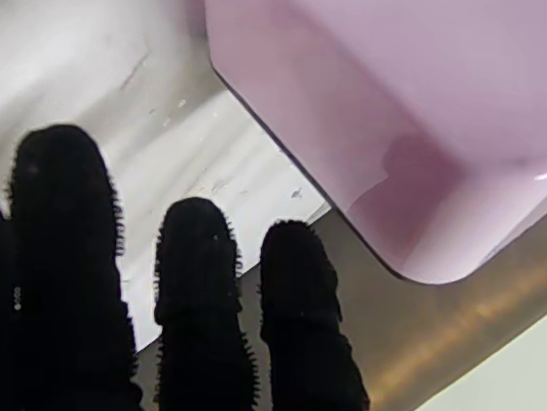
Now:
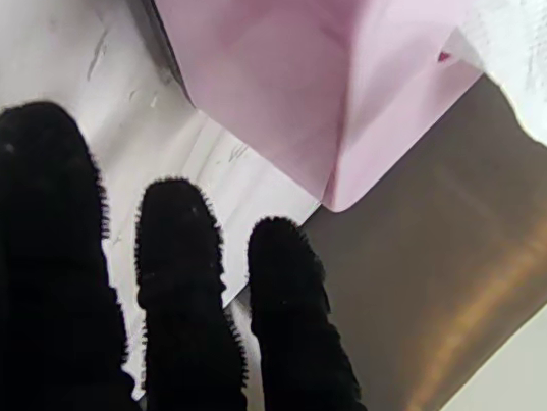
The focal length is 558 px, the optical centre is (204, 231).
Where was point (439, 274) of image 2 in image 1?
[373, 333]
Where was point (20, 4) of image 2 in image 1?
[90, 18]
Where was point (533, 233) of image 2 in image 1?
[461, 310]
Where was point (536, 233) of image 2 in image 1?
[463, 311]
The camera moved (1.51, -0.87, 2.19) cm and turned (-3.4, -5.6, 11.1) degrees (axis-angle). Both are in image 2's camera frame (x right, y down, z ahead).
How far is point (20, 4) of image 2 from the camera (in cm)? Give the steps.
Match in image 1: (90, 18)
Lens distortion: small
Corrected for the turn = (90, 18) rotated by (3.4, 5.6, -11.1) degrees = (102, 5)
Shift in x = 102 - 20 = 82 px
Pixels from centre = 102 - 204 = -102 px
Depth = (focal length * move right - pixels from centre * move ahead) / shift = (558 * 1.51 - (-102) * 2.19) / 82 = (842.58 - (-223.38)) / 82 = 1065.96 / 82 = 13.0 cm
